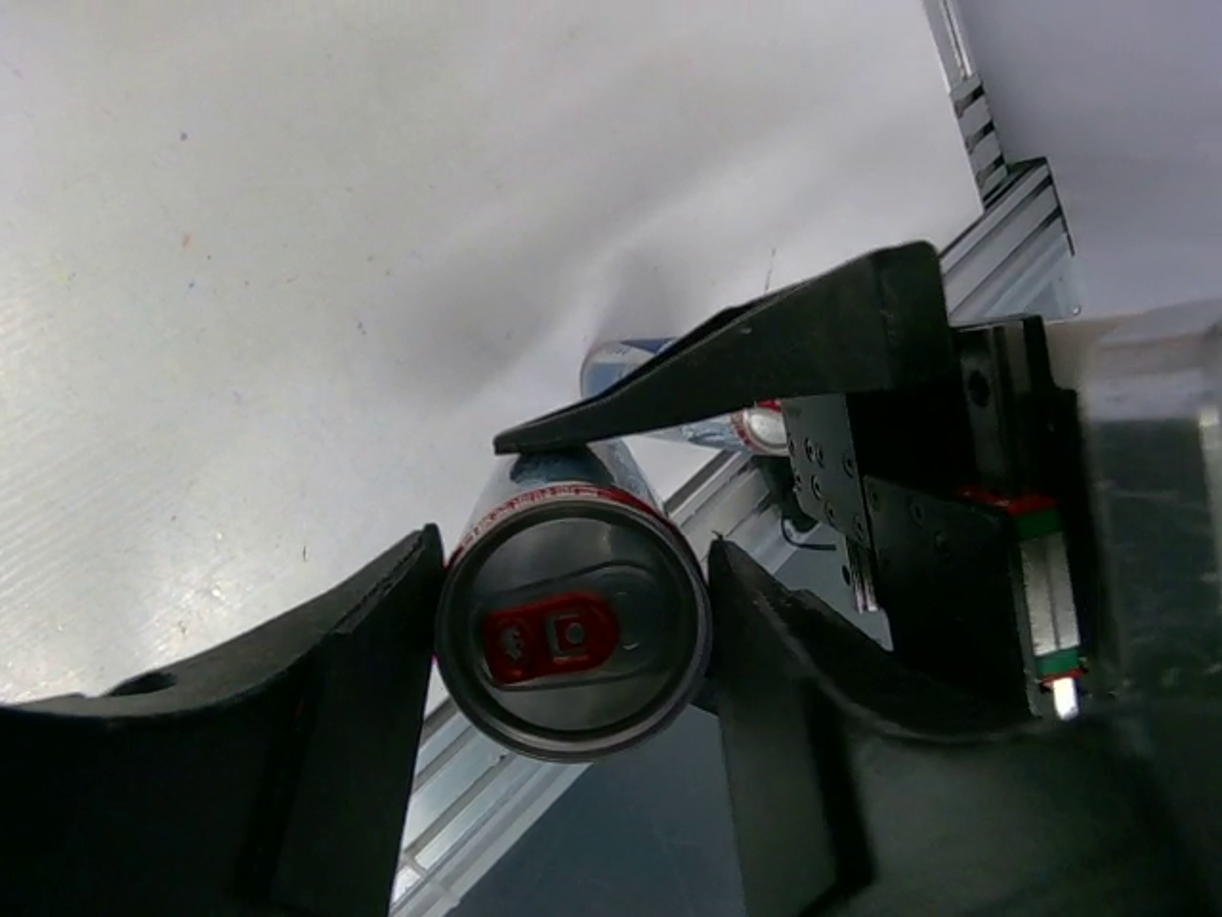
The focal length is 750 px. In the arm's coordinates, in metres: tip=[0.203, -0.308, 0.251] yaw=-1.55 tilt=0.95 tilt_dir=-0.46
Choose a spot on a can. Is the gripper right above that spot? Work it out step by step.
Can: at (575, 619)
Spot straight below the gripper: (578, 552)
Offset right in the picture ≈ -0.009 m
Offset up in the picture ≈ -0.009 m
Picture right, in the arm's axes = (cos(yaw), sin(yaw)) = (cos(-1.55), sin(-1.55)) = (0.021, -1.000)
Picture up, in the arm's axes = (-sin(yaw), cos(yaw)) = (1.000, 0.021)
Move = offset right · picture right + offset up · picture up = -0.009 · (0.021, -1.000) + (-0.009) · (1.000, 0.021) = (-0.009, 0.009) m
New position = tip + move = (0.203, -0.308) + (-0.009, 0.009) = (0.194, -0.299) m
Length of the move = √((-0.009)² + 0.009²) = 0.013 m
Lined up (within 0.02 m)? 0.013 < 0.02, so yes
